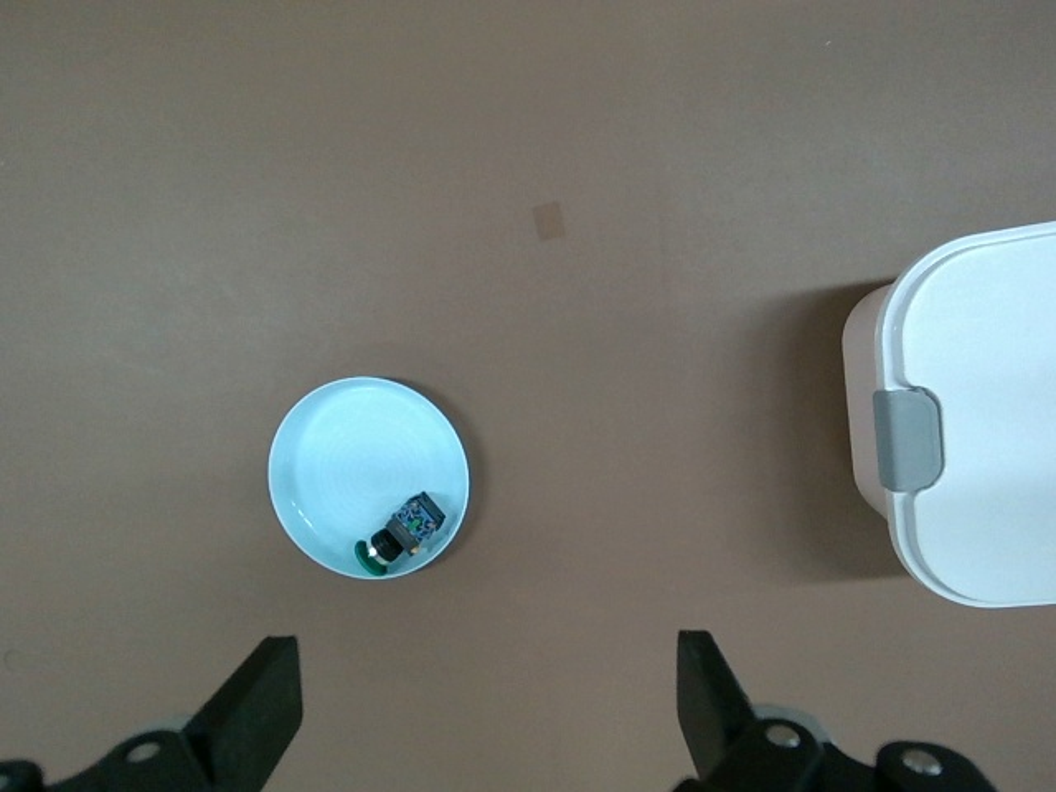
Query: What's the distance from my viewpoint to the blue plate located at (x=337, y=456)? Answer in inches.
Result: 23.3 in.
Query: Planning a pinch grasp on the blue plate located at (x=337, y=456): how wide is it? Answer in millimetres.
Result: 188 mm.
